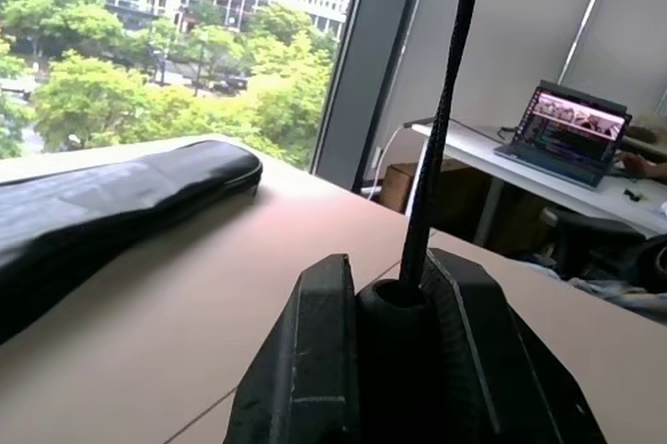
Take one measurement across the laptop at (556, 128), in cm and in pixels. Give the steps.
Actual size ≈ 25.4 cm
Opposite edges: (523, 116), (616, 150)
Size in pixels = √((616 − 523)² + (150 − 116)²) = 99 px
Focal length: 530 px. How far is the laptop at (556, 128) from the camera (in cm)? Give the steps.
Distance = focal length × actual size / size in pixels = 530 × 25.4 / 99 = 136.0 cm
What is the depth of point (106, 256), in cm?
41.9
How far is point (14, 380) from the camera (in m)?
0.295
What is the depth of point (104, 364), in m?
0.322
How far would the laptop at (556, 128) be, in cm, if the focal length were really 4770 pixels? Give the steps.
Distance = focal length × actual size / size in pixels = 4770 × 25.4 / 99 = 1223.8 cm
